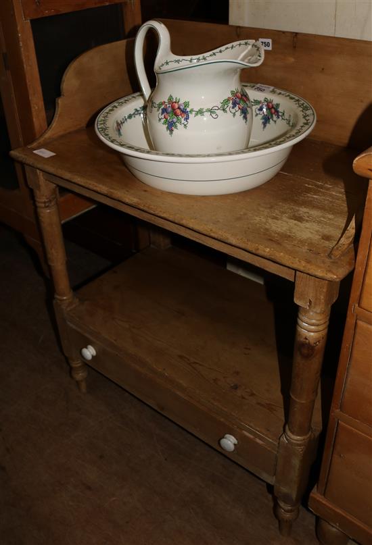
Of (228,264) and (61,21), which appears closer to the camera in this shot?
(61,21)

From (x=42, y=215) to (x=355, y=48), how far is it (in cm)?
71

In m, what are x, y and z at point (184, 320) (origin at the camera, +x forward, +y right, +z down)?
(1.25, 0.00, 0.11)

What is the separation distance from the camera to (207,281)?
1.38m

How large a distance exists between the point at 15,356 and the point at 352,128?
1117 millimetres

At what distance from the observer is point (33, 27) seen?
1158mm

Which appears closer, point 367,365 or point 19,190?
point 367,365

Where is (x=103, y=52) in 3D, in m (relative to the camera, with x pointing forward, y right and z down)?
(1.19, -0.18, -0.49)

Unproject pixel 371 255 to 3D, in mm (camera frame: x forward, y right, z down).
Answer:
(677, 234, -21)

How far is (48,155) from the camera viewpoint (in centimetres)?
106

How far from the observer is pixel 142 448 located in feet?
4.29

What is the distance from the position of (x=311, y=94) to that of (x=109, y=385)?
0.91 m

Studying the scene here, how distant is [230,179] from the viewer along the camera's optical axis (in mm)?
842

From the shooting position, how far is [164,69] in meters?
0.87

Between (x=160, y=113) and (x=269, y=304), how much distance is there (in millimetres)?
577

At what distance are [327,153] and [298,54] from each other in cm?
21

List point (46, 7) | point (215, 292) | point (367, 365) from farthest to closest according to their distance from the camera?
point (215, 292) > point (46, 7) > point (367, 365)

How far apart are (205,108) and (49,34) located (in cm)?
53

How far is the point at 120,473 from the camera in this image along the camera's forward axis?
1250 millimetres

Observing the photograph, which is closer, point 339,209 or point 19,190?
point 339,209

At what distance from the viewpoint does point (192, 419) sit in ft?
3.66

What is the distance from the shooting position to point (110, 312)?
1288mm

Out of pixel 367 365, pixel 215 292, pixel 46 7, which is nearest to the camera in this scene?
pixel 367 365
